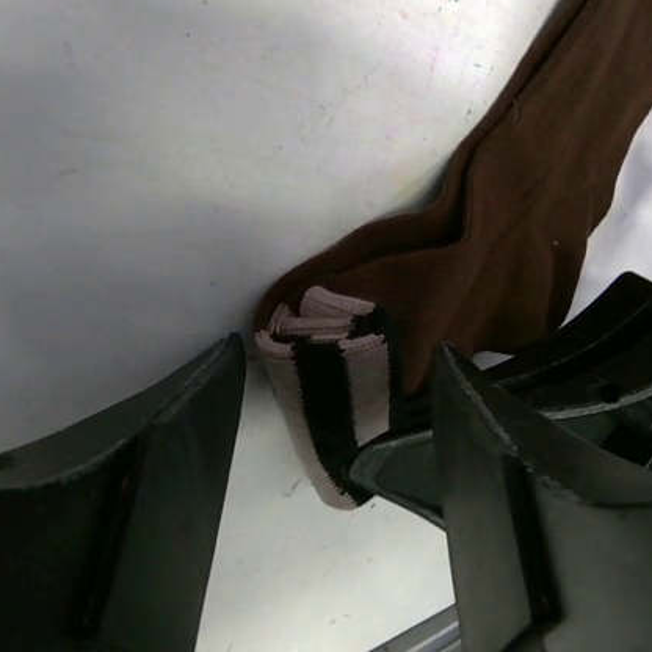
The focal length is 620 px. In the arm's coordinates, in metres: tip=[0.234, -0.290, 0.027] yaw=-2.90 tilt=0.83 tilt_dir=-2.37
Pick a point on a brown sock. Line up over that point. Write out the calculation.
Brown sock: pixel (474, 271)
Going straight down, the gripper lands at: (333, 352)
Offset right in the picture ~ 0.067 m
Offset up in the picture ~ -0.006 m (measured in the arm's xy plane; from this camera angle, the point appears above the landing spot)
Picture right, in the arm's axes = (cos(yaw), sin(yaw)) = (cos(-2.90), sin(-2.90)) = (-0.971, -0.239)
Picture up, in the arm's axes = (-sin(yaw), cos(yaw)) = (0.239, -0.971)
Move = offset right * picture right + offset up * picture up = 0.067 * (-0.971, -0.239) + (-0.006) * (0.239, -0.971) = (-0.066, -0.010) m
Goal = tip + move = (0.234, -0.290) + (-0.066, -0.010) = (0.168, -0.300) m
Length of the move = sqrt((-0.066)**2 + (-0.010)**2) = 0.067 m
Lined up before moving (within 0.02 m)? 0.067 >= 0.02, so no
